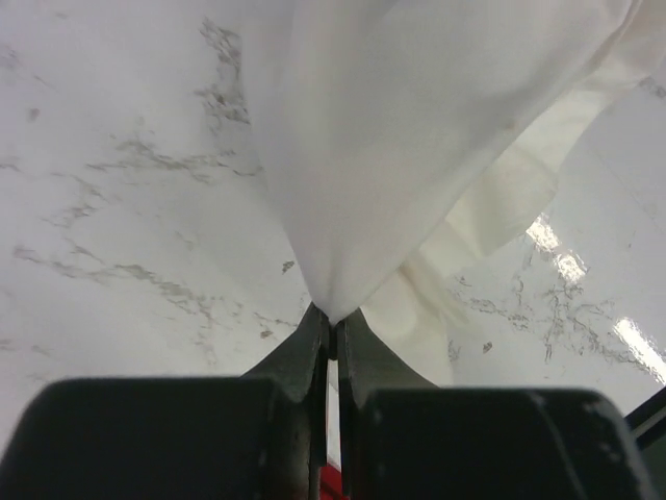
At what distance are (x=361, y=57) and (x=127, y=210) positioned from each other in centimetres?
21.8

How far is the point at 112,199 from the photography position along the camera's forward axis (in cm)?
32.5

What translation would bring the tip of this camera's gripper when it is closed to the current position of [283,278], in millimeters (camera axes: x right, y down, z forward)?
(-44, 4, 189)

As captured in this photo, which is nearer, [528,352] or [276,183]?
[276,183]

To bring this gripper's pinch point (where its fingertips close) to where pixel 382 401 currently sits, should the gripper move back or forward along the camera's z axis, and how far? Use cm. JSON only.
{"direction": "back", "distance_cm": 11.3}

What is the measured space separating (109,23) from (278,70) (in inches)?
5.20

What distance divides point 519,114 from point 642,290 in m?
0.183

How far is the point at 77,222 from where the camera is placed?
1.079ft

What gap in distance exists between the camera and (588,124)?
1.020 ft

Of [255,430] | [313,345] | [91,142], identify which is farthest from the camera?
[91,142]

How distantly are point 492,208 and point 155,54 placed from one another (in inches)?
11.20

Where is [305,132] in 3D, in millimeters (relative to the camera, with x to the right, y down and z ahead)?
(-25, -86, 297)

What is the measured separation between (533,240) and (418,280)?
0.099m

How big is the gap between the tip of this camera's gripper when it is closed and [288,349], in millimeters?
56

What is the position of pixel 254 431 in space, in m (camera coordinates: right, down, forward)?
(-0.007, 0.015, 0.033)

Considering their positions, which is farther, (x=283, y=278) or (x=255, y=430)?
(x=283, y=278)

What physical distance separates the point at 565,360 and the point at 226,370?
0.296 m

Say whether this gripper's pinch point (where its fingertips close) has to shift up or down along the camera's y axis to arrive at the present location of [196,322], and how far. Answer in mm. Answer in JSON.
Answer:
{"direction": "down", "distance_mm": 41}

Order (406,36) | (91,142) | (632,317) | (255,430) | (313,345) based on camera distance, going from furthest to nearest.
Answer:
(632,317), (91,142), (406,36), (313,345), (255,430)

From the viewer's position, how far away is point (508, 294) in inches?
13.39

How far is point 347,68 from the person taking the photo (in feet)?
0.957

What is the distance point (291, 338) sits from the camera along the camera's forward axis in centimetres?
10.2

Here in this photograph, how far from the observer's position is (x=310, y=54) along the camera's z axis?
0.288 meters

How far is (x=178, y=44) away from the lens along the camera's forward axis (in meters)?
0.302

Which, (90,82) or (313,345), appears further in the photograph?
(90,82)

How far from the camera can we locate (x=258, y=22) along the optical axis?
0.295 m

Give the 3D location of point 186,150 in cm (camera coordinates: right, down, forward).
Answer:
(-11.9, -7.9, 31.8)
